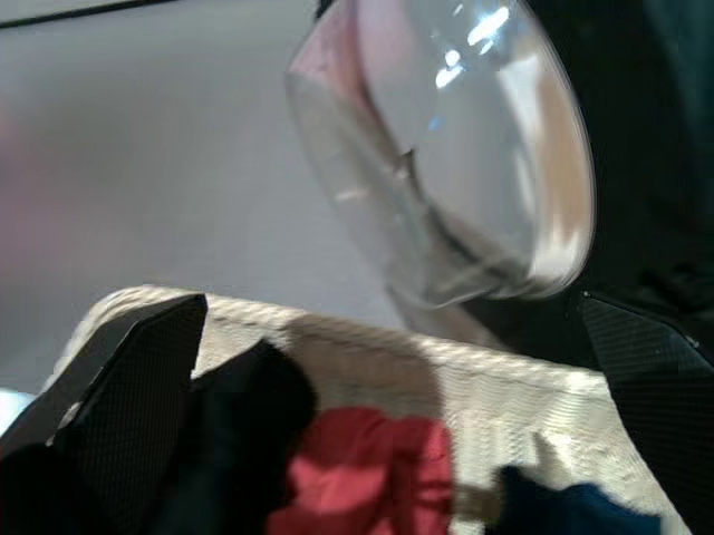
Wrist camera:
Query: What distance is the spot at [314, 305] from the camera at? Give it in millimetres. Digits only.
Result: 776
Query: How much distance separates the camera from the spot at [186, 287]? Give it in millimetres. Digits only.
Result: 855
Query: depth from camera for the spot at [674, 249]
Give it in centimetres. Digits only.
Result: 20.7
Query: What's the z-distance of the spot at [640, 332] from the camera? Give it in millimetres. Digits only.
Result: 83
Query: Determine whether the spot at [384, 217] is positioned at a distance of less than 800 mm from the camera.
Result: yes
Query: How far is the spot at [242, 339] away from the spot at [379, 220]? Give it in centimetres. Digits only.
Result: 14.3
